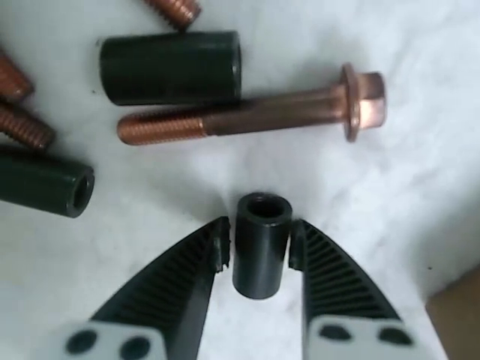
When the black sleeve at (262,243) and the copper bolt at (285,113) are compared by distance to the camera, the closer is the copper bolt.
